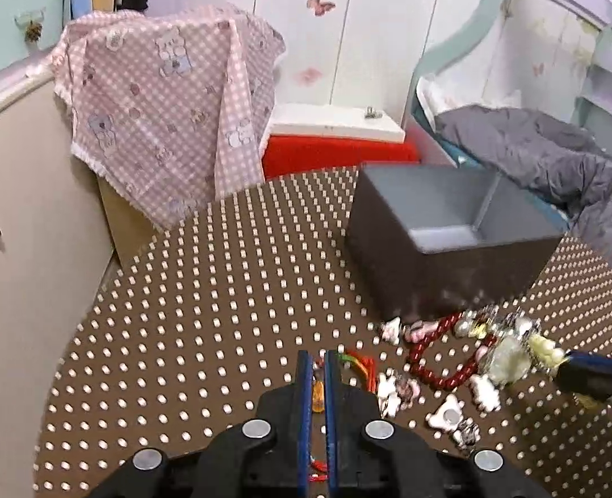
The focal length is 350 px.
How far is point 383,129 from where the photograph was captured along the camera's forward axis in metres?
1.38

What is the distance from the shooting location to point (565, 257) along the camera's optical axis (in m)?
0.31

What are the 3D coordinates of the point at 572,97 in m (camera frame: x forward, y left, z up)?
(1.528, -1.597, 0.963)

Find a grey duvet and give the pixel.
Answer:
[600,190]

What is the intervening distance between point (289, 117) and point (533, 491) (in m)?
1.47

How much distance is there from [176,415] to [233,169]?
29.59 inches

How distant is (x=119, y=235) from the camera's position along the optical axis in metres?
1.06

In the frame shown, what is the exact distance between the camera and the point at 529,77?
147.1 cm

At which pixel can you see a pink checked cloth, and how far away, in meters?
(168, 105), 0.793 meters

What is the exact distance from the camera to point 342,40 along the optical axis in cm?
137.3

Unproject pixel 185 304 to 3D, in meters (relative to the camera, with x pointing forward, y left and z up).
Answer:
(0.218, 0.079, -0.036)

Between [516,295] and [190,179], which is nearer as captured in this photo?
[516,295]

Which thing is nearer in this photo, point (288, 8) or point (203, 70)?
point (203, 70)

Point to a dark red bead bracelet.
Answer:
(435,372)

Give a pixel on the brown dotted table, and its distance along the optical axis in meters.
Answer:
[202,321], 0.210 meters

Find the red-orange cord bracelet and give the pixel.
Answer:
[316, 403]

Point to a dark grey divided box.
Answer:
(452,241)

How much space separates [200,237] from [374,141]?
1.25 metres

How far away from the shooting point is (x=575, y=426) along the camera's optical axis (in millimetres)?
163

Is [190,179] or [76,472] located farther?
[190,179]

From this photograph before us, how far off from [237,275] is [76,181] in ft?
2.80

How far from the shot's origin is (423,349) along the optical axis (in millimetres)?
207

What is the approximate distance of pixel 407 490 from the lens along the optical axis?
0.156 ft
